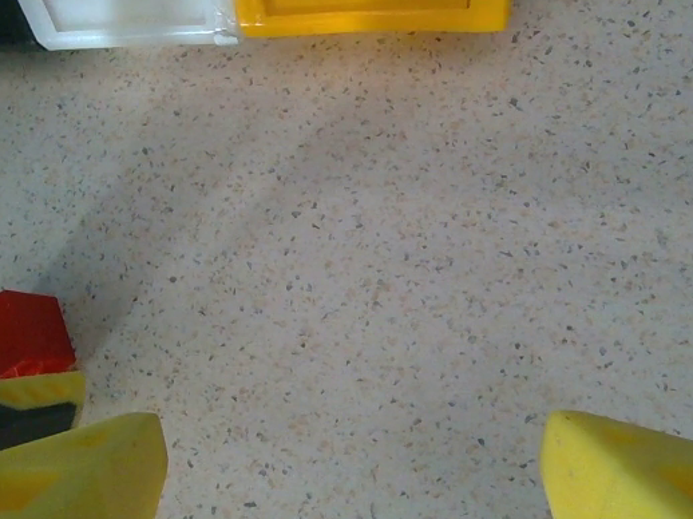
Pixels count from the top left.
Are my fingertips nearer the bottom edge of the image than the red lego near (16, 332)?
Yes.
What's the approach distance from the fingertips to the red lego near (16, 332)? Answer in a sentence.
The fingertips would draw even with the red lego near (16, 332) after a forward move of 13 cm.
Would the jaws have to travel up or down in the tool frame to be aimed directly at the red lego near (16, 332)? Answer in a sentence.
In the gripper's own frame, pointing straight at the red lego near (16, 332) requires the gripper to move down.
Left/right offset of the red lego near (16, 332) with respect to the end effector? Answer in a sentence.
The horizontal offset in the image from the tool tip to the red lego near (16, 332) is 16 cm left.
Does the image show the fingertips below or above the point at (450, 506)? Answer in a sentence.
In the image, the fingertips are above the point at (450, 506).
